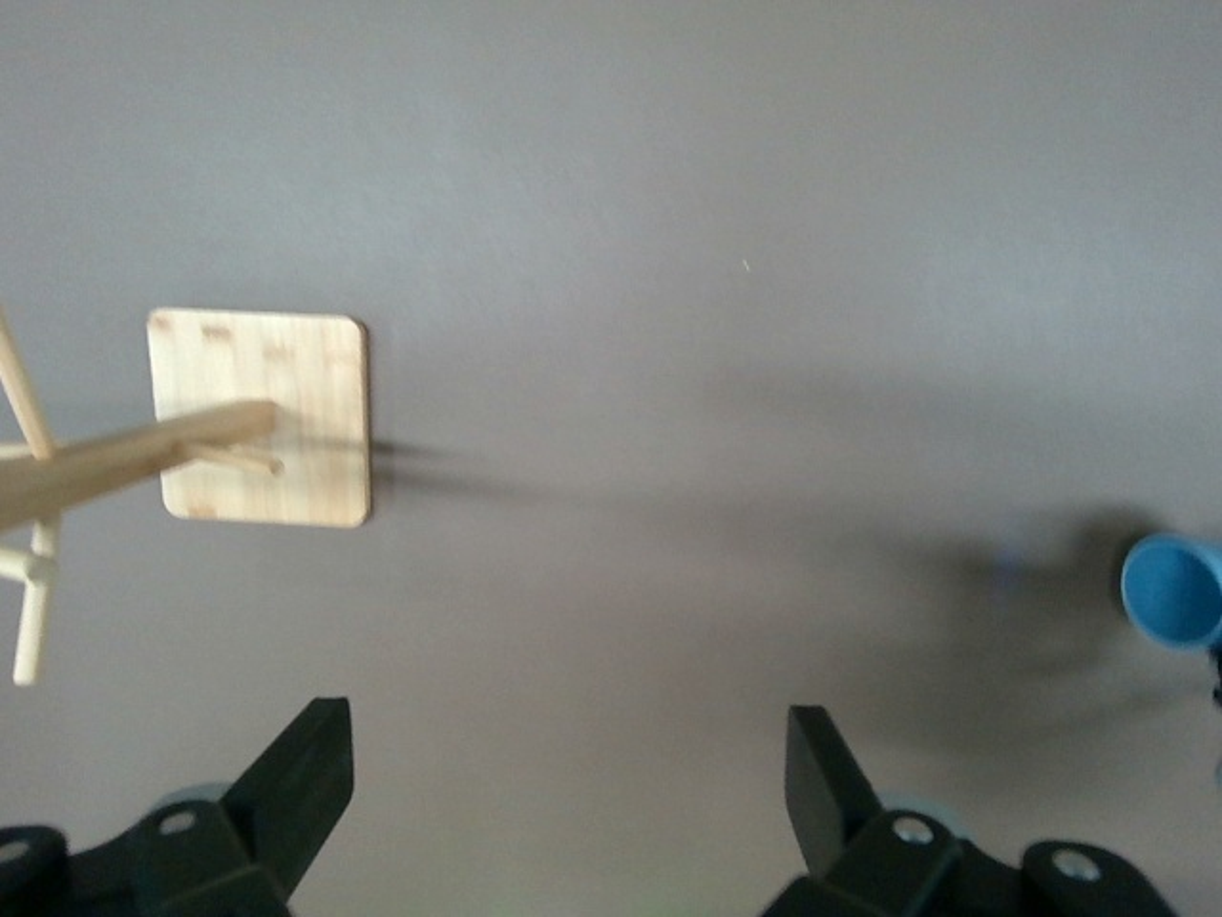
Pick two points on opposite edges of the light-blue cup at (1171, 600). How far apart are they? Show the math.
Physical span ≈ 8.3 cm
Endpoints: (1171, 535), (1171, 646)
Span in pixels = 646 - 535 = 111 px
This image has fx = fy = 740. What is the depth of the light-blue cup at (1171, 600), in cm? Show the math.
Depth = focal length * physical span / span in pixels = 740 * 8.3 / 111 = 55.3 cm
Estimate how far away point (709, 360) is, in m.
0.555
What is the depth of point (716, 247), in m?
0.538
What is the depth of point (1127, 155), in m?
0.518
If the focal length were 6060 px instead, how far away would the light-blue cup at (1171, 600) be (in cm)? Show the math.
Depth = focal length * physical span / span in pixels = 6060 * 8.3 / 111 = 453.1 cm
